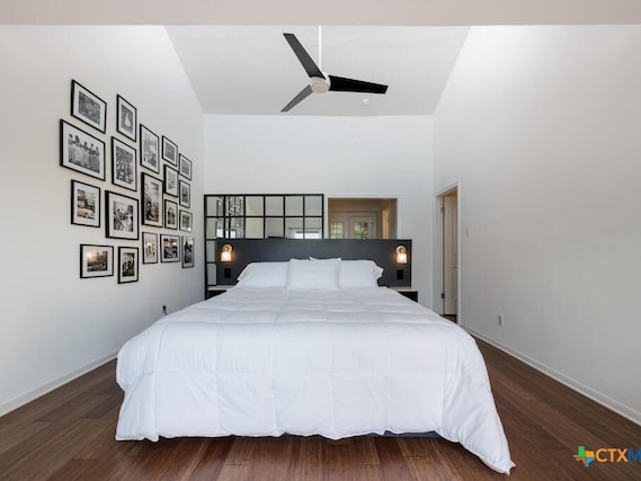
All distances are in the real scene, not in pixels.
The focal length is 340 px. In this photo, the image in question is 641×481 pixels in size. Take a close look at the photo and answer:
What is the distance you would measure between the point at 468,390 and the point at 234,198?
4245 millimetres

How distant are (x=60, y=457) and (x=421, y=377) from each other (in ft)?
5.71

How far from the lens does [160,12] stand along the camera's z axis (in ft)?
6.19

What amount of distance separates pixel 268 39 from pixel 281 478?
13.4ft

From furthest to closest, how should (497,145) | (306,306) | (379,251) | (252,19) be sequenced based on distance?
(379,251) > (497,145) > (306,306) > (252,19)

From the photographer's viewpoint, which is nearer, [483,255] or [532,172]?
[532,172]

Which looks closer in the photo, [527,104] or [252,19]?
[252,19]

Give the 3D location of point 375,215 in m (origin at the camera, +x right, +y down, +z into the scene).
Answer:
(1.29, -0.58, 8.05)

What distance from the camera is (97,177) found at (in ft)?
9.04

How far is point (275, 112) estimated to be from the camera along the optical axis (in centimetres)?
509

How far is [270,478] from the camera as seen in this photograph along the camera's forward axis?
1449 mm

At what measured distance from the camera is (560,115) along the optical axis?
2.65m

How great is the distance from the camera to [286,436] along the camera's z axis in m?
1.80

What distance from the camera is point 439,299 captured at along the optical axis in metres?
5.15

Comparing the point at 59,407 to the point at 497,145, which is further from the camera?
the point at 497,145

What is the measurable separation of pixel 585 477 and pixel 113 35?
439 centimetres

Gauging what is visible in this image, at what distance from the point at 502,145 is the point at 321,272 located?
221 cm

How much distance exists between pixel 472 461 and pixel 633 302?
1.40 meters

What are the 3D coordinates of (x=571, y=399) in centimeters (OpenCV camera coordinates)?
(165, 104, 228)

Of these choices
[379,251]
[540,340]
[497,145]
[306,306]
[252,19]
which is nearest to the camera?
[252,19]

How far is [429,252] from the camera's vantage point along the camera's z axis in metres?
5.26

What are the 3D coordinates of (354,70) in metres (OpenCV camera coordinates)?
(0.42, -2.16, 4.35)

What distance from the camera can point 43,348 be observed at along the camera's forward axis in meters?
2.26
